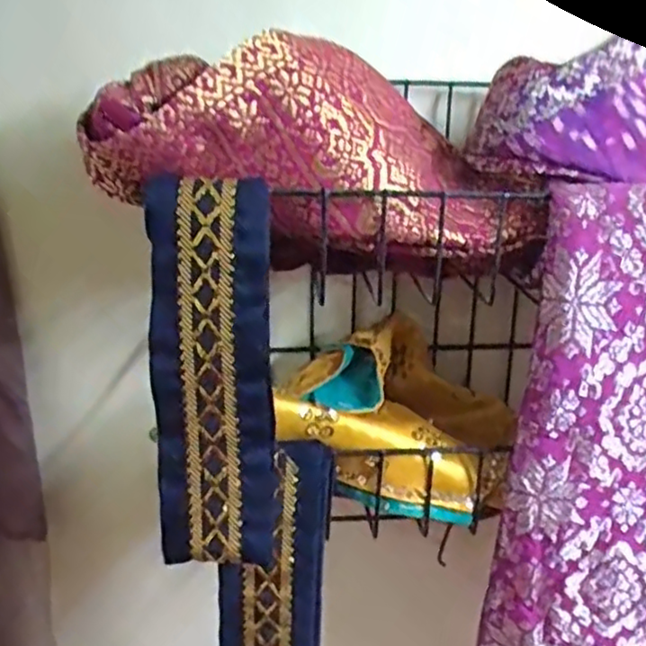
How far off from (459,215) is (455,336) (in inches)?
5.07

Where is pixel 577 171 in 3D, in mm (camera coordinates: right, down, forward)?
(116, -69, 309)

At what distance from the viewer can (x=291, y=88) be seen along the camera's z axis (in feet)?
0.979

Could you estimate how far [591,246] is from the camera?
30.4 centimetres

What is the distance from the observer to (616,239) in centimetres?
30.5

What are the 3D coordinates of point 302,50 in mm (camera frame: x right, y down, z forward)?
(-9, -124, 308)

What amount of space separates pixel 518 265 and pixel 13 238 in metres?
0.279

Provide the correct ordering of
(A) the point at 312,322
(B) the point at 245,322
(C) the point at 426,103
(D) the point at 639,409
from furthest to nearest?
(A) the point at 312,322 > (C) the point at 426,103 > (D) the point at 639,409 > (B) the point at 245,322

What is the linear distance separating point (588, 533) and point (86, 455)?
12.01 inches

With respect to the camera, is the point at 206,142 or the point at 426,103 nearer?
the point at 206,142

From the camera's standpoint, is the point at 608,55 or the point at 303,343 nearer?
the point at 608,55

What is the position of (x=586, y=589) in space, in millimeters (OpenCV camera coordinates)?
(135, 136, 345)

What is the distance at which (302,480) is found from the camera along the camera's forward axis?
0.323 m

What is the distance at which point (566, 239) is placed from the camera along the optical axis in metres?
0.300

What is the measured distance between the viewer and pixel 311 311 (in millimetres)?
425

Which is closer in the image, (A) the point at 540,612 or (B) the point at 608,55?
(B) the point at 608,55

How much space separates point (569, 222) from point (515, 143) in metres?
0.045

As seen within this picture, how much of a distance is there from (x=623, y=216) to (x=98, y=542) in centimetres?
38.1

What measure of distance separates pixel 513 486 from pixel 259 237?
176 mm

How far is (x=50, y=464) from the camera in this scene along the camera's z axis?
17.05 inches

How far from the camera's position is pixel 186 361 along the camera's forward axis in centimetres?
28.6

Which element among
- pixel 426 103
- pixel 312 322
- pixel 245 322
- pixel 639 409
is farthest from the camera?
pixel 312 322

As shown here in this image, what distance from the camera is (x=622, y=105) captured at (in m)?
0.305
